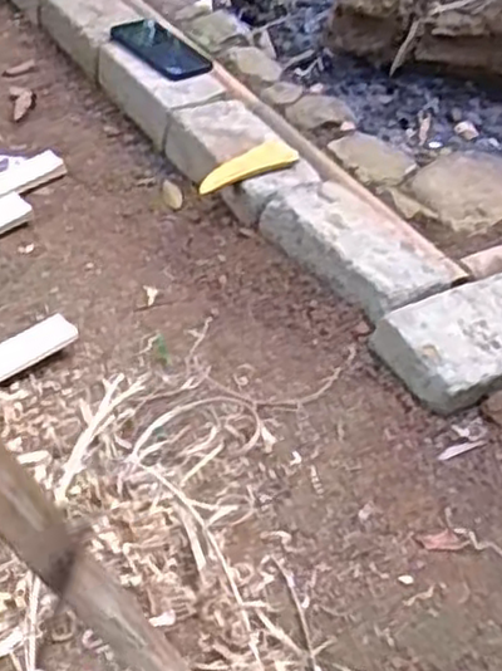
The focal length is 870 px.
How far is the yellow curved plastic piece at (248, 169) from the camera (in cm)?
102.3
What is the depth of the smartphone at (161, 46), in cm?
126.2
